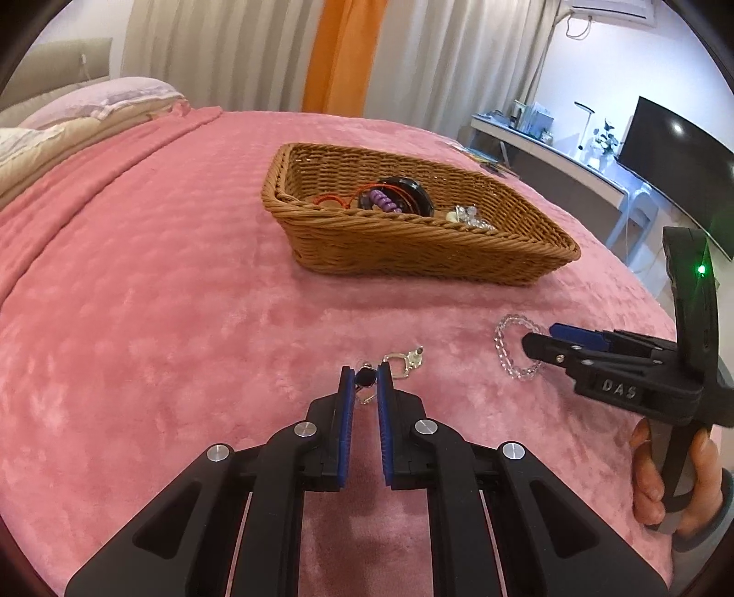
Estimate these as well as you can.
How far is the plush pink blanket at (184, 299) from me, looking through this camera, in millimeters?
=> 159 mm, roughly.
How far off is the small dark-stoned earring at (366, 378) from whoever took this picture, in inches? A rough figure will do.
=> The depth is 5 in.
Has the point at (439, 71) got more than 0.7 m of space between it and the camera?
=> Yes
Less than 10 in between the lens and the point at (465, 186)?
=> No
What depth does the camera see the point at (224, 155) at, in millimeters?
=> Somewhere near 401 mm.
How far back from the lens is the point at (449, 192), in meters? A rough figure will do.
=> Maybe 0.33 m.
